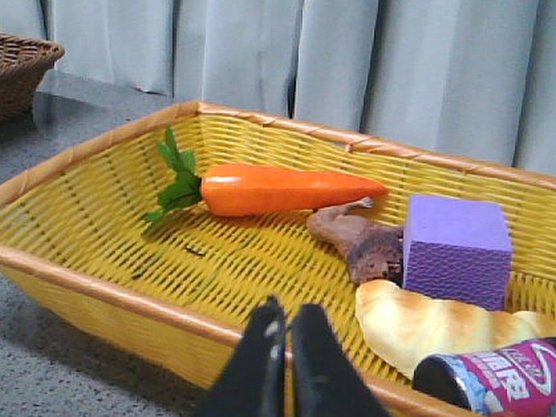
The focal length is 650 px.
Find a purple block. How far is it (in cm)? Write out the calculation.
Pixel: (457, 243)
Endpoints: (403, 246), (510, 258)
Size in pixels = √((510 − 403)² + (258 − 246)²) = 108 px
Real size ≈ 6.1 cm
Depth = focal length × real size ÷ size in pixels = 650 × 6.1 ÷ 108 = 36.7 cm
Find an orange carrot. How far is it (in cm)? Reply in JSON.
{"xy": [232, 187], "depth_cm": 48.1}
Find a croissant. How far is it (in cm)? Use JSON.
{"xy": [406, 326], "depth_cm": 34.9}
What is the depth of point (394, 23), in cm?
67.7
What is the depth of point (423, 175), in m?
0.50
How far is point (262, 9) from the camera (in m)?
0.68
